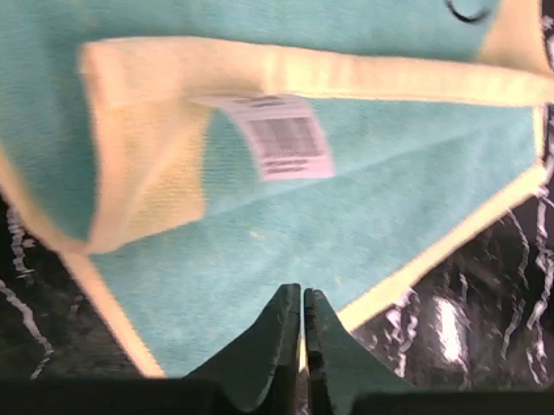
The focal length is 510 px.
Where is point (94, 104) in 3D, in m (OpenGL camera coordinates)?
(-0.046, 0.026, -0.135)

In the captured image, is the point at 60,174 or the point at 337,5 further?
the point at 337,5

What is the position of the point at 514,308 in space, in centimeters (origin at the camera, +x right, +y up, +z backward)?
(15.8, -6.7, -32.7)

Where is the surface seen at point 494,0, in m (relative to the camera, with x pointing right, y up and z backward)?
(0.098, 0.094, -0.229)

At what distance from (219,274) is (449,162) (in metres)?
0.13

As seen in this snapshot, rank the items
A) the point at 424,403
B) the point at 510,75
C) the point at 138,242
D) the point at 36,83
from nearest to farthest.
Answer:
the point at 424,403 < the point at 36,83 < the point at 138,242 < the point at 510,75

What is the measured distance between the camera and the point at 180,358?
196mm

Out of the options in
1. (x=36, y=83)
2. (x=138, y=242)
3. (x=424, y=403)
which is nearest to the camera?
(x=424, y=403)

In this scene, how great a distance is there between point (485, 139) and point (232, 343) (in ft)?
0.68

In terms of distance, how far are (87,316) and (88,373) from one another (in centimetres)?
2.3

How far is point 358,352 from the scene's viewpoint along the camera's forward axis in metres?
0.09

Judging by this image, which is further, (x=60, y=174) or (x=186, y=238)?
(x=186, y=238)

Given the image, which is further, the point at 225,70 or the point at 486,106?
the point at 486,106

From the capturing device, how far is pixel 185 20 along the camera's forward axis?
0.16m

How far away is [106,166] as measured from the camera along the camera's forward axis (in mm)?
141

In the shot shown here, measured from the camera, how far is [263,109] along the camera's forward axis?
0.492 feet

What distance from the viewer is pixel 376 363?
0.09 metres

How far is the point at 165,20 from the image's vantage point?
0.530 ft

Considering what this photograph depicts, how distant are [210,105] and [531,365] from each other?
0.33 meters

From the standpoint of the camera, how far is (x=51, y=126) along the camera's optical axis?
0.507 ft

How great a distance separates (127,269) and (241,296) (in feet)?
0.16

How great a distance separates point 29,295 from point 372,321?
0.16m

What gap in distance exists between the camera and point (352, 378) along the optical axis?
80 millimetres
